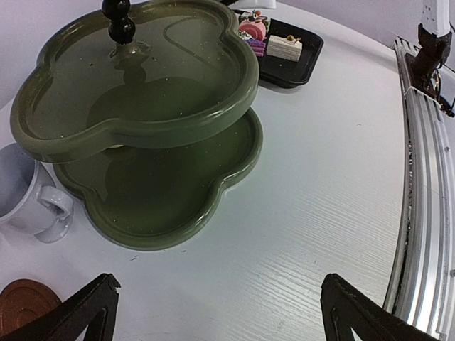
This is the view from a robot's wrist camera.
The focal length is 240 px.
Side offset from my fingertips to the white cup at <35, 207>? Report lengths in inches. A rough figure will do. 7 inches left.
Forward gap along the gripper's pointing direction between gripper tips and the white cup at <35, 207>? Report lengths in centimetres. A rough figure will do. Around 8 centimetres.
